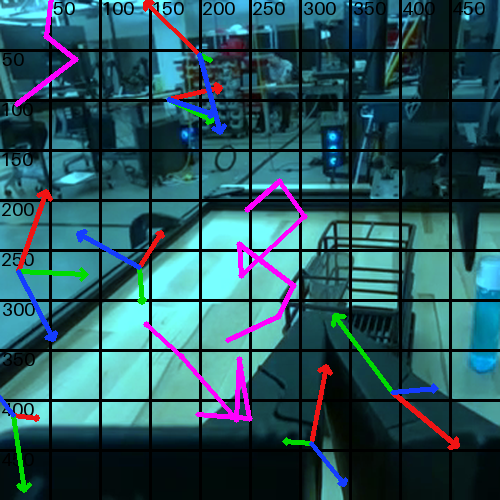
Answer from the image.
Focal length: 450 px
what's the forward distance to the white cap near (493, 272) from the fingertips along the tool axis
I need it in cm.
23.6 cm
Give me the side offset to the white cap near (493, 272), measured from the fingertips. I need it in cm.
right: 16.0 cm
